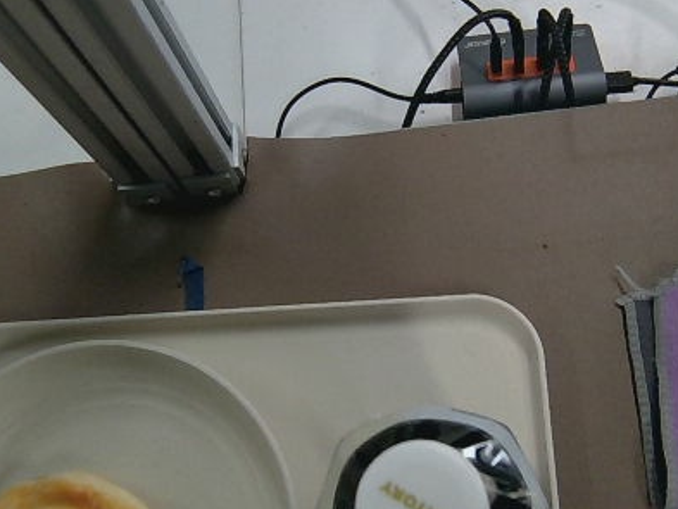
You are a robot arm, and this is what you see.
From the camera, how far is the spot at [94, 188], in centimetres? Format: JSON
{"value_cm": 45.6}
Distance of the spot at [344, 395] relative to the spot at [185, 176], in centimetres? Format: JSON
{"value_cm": 13.9}
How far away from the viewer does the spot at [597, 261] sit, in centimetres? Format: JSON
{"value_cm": 40.1}
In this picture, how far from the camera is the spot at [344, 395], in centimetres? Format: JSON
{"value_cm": 39.4}
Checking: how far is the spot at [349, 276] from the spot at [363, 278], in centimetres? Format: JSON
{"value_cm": 0.7}
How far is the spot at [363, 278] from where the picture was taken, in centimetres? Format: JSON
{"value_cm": 41.5}
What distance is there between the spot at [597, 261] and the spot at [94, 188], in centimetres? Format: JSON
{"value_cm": 27.6}
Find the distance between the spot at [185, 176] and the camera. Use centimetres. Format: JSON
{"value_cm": 42.0}
